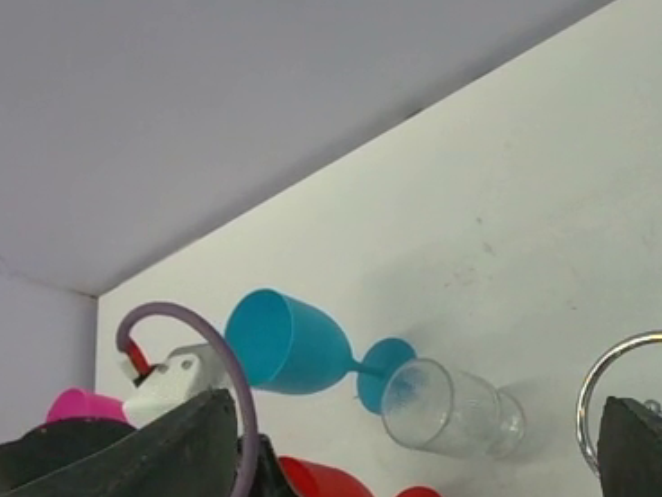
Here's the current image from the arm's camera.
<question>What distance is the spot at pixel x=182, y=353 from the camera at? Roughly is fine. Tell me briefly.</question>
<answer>That's 46 centimetres.</answer>
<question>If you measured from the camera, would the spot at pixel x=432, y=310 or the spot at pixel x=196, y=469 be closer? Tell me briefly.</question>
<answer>The spot at pixel x=196, y=469 sits closer.</answer>
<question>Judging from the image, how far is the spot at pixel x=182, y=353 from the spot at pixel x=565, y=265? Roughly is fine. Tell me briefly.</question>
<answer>That's roughly 35 centimetres.</answer>
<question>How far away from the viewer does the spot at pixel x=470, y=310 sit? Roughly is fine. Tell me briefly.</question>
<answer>Roughly 70 centimetres from the viewpoint.</answer>
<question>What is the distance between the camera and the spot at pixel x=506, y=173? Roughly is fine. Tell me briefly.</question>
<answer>Estimated at 73 centimetres.</answer>
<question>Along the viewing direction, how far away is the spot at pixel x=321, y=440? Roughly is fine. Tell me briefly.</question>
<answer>The depth is 78 centimetres.</answer>
